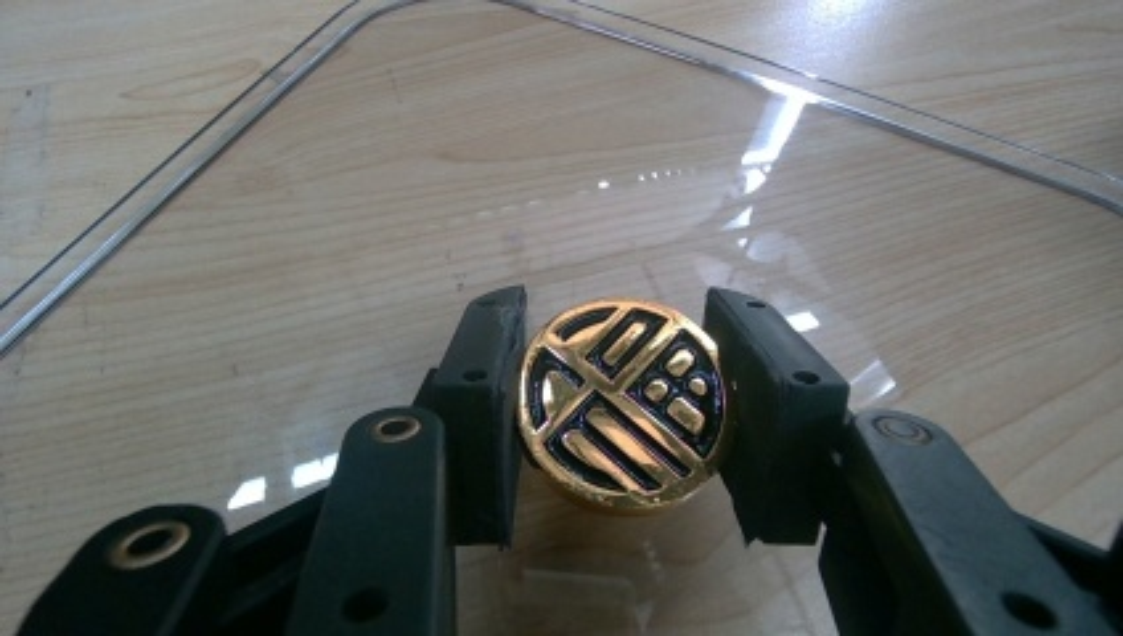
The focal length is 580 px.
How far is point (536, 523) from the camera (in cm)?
10.6
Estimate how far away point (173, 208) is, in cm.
13.9
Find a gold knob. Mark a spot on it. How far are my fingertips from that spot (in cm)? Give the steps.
Where the fingertips would meet: at (610, 356), depth ≈ 11.4 cm
Gold knob: at (626, 430), depth ≈ 8.3 cm
Forward = object depth − fingertip depth = 8.3 − 11.4 = -3.1 cm
Right of the fingertips ≈ 0.0 cm
Down from the fingertips ≈ 0.9 cm
Straight-line distance = √(forward² + right² + down²) = √((-3.1)² + 0.0² + 0.9²) = 3.2 cm
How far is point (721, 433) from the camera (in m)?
0.08
